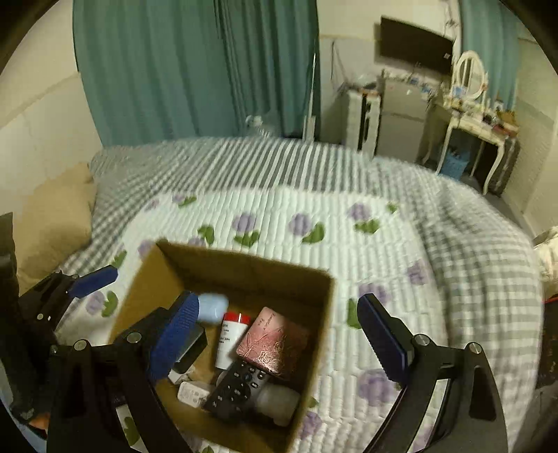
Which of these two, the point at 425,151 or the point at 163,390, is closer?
the point at 163,390

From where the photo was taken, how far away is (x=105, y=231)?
31.9 centimetres

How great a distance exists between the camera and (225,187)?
0.45 meters

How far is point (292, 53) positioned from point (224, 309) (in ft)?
7.37

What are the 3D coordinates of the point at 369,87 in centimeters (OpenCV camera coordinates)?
(72.4, -117.3, 132.0)

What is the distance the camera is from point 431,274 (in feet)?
0.77

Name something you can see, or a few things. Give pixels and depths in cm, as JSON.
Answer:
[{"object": "black remote", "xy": [237, 387], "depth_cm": 18.2}, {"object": "pale blue earbud case", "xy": [213, 307], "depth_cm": 27.3}, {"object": "red cap", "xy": [236, 317], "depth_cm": 25.4}, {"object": "pink rose-printed box", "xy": [272, 345], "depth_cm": 21.7}, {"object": "brown cardboard box", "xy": [244, 268], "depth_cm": 23.6}]

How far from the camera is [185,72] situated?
46.02 inches

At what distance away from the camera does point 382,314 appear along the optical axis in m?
0.09

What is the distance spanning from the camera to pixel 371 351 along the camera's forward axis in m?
0.21

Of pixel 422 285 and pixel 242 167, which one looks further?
pixel 242 167

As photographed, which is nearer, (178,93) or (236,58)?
(178,93)

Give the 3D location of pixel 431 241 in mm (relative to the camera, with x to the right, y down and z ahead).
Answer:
(240, 11, 276)

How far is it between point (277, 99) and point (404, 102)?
1.25 m

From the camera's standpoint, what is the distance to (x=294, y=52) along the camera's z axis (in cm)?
152.1

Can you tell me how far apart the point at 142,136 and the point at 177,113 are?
1.165ft

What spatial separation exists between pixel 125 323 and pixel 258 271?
0.584ft

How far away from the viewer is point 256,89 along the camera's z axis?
73.79 inches
